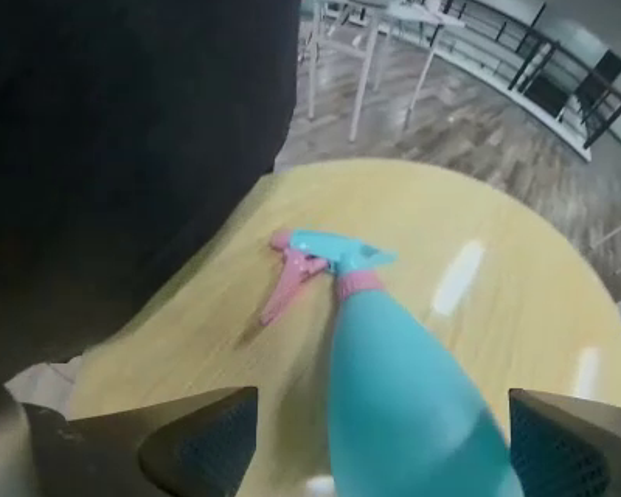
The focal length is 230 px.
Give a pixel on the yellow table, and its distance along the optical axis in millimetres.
550,284, 204 millimetres
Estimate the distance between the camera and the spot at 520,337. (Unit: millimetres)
Approx. 176 millimetres
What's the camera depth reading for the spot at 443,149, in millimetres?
Approx. 1621 millimetres
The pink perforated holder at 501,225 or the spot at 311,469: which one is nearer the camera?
Pink perforated holder not found
